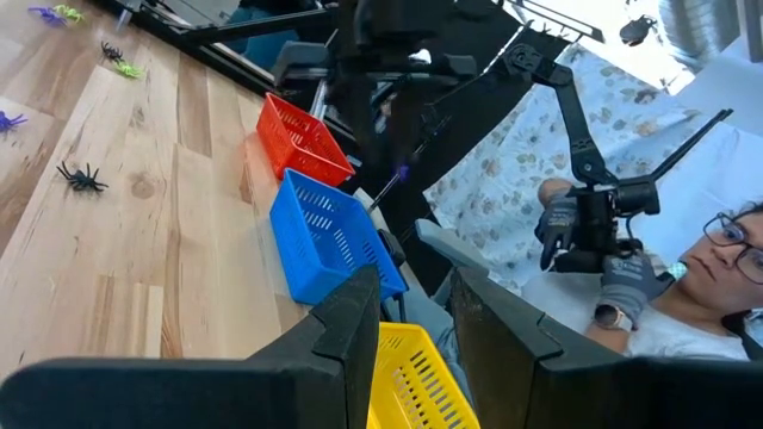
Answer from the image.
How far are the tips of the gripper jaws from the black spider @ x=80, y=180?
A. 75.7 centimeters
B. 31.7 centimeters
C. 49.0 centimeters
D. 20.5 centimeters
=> B
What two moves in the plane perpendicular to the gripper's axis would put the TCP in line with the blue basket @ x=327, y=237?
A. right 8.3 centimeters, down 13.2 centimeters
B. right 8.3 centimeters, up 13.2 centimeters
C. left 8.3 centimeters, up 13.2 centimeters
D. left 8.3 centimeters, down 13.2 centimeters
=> D
